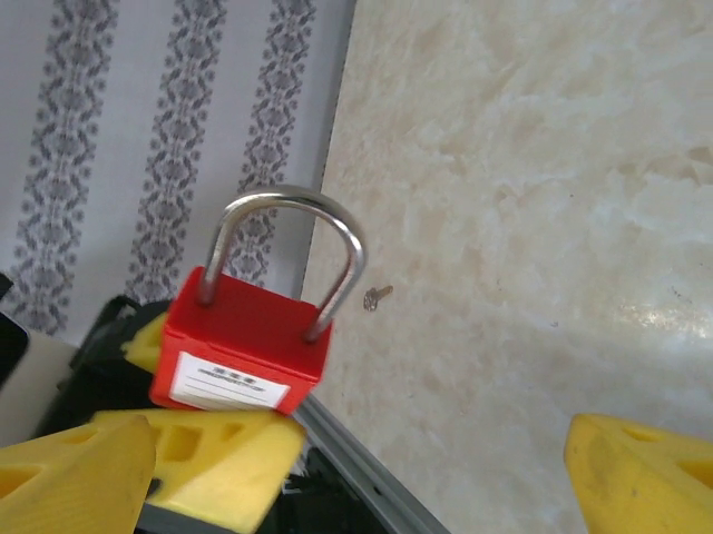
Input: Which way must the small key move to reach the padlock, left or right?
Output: Left
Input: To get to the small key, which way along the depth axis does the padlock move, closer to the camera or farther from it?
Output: Farther
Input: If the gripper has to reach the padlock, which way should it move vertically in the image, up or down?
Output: Up
